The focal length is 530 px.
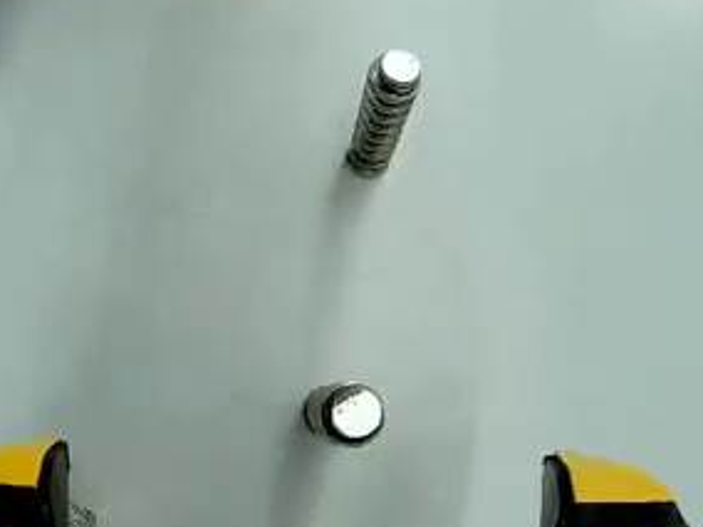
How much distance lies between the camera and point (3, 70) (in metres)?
0.182

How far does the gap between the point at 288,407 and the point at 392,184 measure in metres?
0.089

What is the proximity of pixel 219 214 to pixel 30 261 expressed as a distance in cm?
7.3

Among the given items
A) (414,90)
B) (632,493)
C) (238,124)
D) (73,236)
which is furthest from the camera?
(238,124)

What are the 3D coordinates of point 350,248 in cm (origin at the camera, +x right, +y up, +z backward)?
(0.0, 0.5, -18.6)

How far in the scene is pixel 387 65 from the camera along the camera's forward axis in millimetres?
143

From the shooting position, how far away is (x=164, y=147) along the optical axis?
18.5cm

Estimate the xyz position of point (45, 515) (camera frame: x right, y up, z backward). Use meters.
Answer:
(-0.073, -0.066, -0.104)

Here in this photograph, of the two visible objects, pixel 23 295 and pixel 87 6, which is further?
pixel 87 6

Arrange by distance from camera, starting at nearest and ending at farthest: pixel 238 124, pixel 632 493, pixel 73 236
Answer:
pixel 632 493, pixel 73 236, pixel 238 124

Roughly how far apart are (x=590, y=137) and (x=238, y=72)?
15.8 cm

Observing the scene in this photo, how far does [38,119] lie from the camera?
17.9 cm

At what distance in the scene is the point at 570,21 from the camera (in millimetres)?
240

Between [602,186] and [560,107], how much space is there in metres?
0.041

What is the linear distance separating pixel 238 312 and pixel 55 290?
0.066 meters

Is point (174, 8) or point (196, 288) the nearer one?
point (196, 288)

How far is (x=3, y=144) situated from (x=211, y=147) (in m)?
0.088

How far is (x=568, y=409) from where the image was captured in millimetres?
183

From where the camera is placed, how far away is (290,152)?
7.59 inches

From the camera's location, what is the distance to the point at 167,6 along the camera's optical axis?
0.203 m

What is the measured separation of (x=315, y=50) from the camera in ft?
0.682

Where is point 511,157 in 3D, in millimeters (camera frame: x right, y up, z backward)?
(67, 42, -208)

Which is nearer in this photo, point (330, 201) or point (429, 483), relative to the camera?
point (429, 483)
